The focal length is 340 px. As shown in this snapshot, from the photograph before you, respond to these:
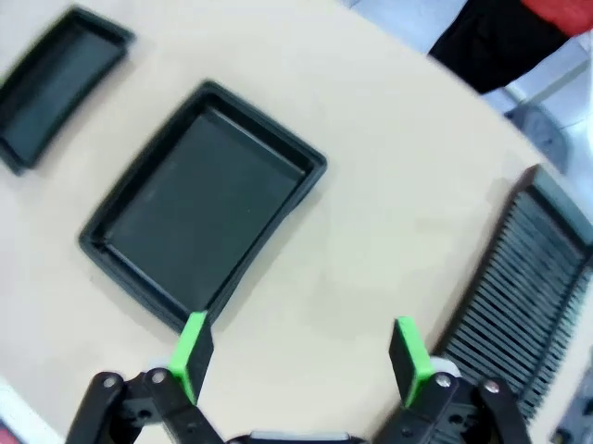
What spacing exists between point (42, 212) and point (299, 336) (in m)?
0.286

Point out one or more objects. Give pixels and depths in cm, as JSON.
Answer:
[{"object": "matching black tray", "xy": [199, 208], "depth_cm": 28.8}, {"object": "long black ribbed slotted rack", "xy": [519, 287], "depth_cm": 29.0}]

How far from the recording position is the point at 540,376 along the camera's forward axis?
11.09 inches

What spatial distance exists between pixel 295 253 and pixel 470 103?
0.904 ft

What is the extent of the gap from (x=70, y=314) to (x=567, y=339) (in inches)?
21.80

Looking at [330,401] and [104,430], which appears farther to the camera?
[330,401]

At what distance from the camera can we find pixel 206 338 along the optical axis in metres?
0.127

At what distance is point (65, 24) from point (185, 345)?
42.0cm

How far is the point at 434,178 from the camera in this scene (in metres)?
0.317

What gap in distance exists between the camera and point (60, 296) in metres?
0.262

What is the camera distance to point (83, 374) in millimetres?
255

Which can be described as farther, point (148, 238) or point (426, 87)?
point (426, 87)

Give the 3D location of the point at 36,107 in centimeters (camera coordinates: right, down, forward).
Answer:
(-29.8, -14.2, 27.8)

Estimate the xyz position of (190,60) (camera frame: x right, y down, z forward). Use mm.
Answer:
(-111, -180, 306)

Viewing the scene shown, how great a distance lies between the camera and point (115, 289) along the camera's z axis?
0.886ft

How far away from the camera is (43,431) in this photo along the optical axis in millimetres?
234

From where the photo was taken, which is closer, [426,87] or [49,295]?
[49,295]

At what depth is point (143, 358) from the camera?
0.265 meters
